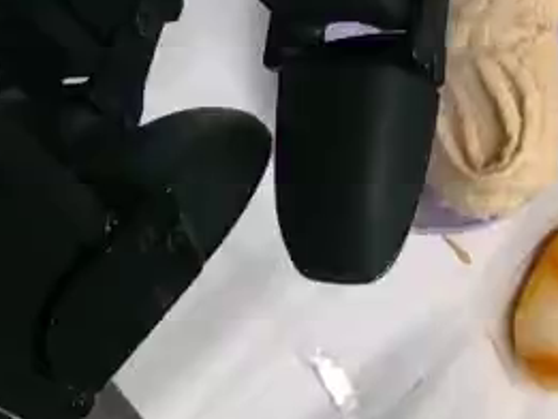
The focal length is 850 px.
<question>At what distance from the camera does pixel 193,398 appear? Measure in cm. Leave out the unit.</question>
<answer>34.1</answer>
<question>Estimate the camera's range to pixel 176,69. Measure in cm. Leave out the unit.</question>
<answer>29.8</answer>
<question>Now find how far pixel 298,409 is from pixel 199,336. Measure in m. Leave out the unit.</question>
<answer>0.065</answer>
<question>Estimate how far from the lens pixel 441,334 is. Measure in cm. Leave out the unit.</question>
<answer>41.2</answer>
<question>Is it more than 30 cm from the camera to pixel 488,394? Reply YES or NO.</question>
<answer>YES.</answer>
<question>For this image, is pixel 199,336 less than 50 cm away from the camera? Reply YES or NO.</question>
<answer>YES.</answer>
